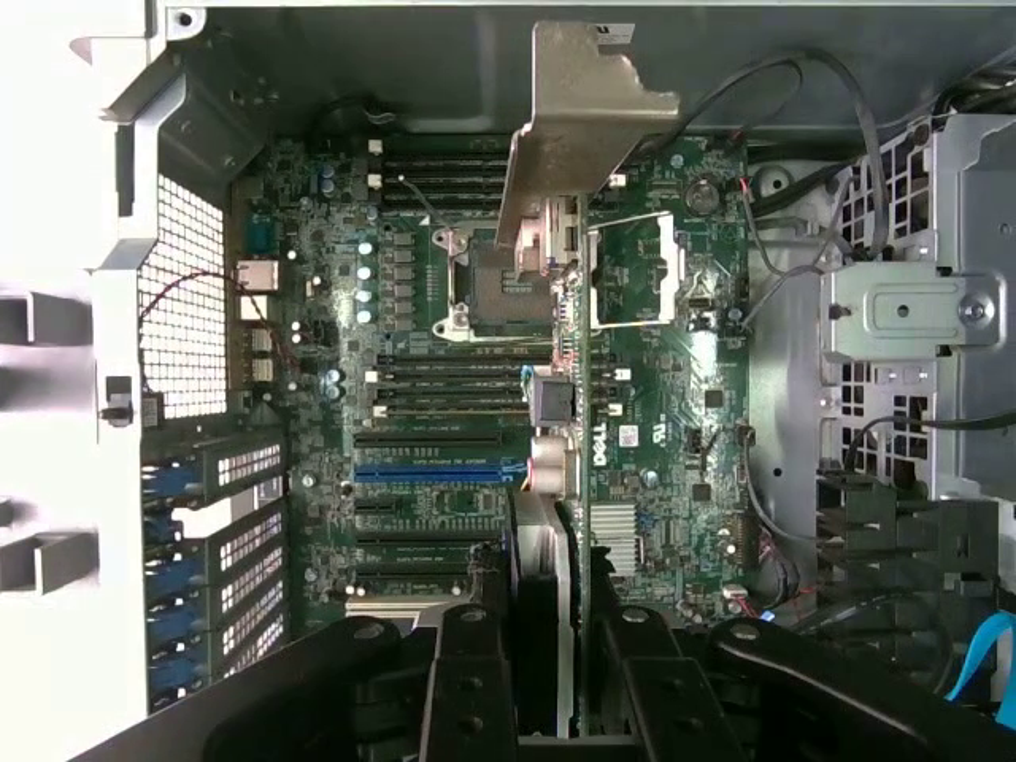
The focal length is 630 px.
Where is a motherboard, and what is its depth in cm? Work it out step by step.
Position in the image: (418, 373)
Edges: (252, 388), (747, 373)
Size in pixels = √((747 − 252)² + (388 − 373)²) = 495 px
Real size ≈ 30.2 cm
Distance = focal length × real size / size in pixels = 630 × 30.2 / 495 = 38.4 cm
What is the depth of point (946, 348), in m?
0.316
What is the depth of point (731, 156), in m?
0.385
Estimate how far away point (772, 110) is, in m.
0.356
